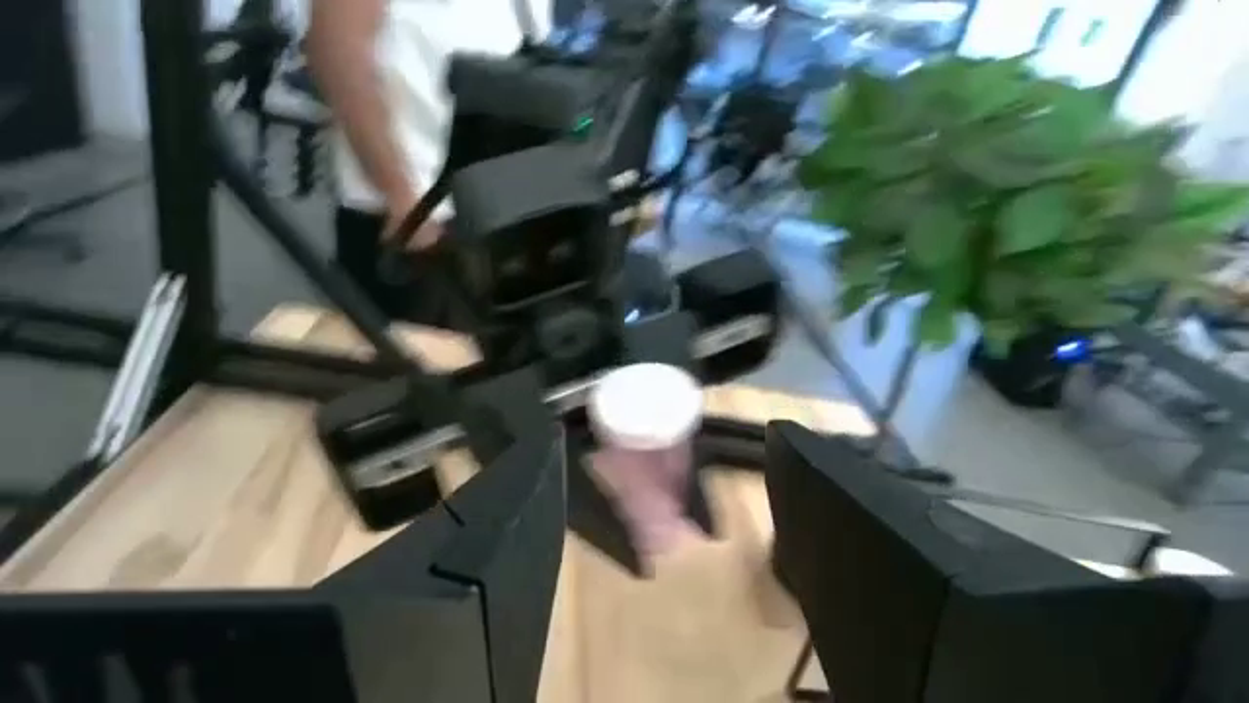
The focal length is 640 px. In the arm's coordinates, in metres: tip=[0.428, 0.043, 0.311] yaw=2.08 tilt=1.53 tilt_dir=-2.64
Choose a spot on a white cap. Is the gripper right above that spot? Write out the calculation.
White cap: pixel (648, 397)
Going straight down, the gripper lands: below the picture
Gap right in the picture ≈ 0.001 m
Gap up in the picture ≈ 0.058 m
Picture right, in the arm's axes = (cos(yaw), sin(yaw)) = (cos(2.08), sin(2.08)) = (-0.487, 0.873)
Picture up, in the arm's axes = (-sin(yaw), cos(yaw)) = (-0.873, -0.487)
Move = gap right × picture right + gap up × picture up = 0.001 × (-0.487, 0.873) + 0.058 × (-0.873, -0.487) = (-0.051, -0.027) m
Target = tip + move = (0.428, 0.043) + (-0.051, -0.027) = (0.377, 0.016) m
Length of the move = √((-0.051)² + (-0.027)²) = 0.058 m
Lined up (within 0.02 m)? 0.058 ≥ 0.02, so no
